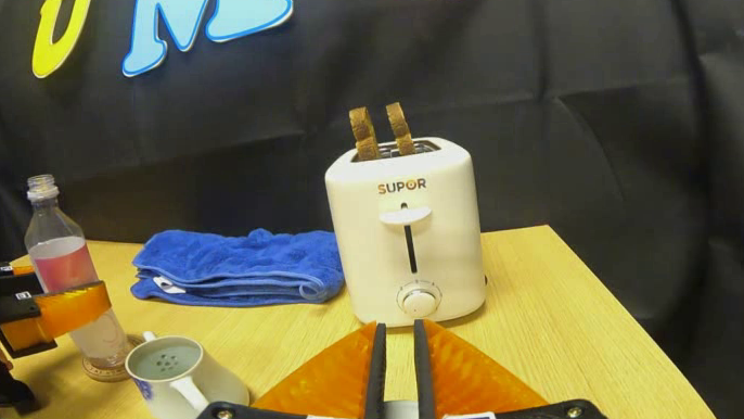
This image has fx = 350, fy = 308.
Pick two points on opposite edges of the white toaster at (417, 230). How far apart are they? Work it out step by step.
Real size ≈ 11.4 cm
Opposite edges: (337, 242), (479, 222)
Size in pixels = √((479 - 337)² + (242 - 222)²) = 143 px
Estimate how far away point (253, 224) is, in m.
0.516
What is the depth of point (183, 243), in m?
0.461
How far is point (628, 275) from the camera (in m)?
0.456
